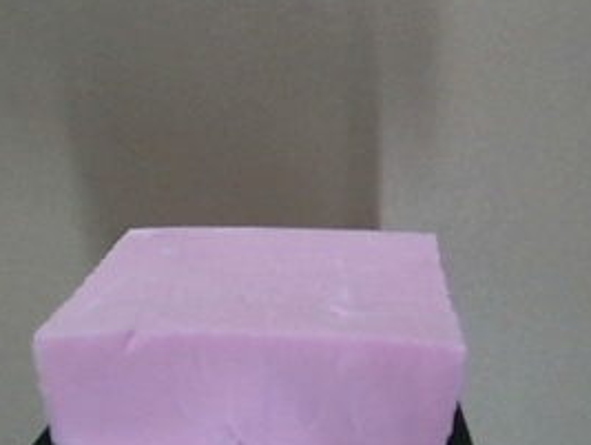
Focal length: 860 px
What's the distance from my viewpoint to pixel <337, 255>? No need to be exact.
16 cm
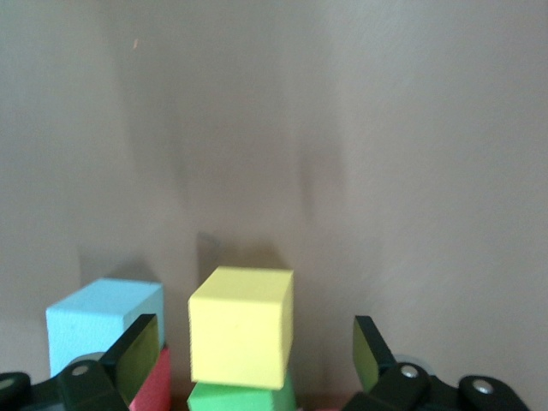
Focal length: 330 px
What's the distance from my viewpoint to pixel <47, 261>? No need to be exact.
30 cm
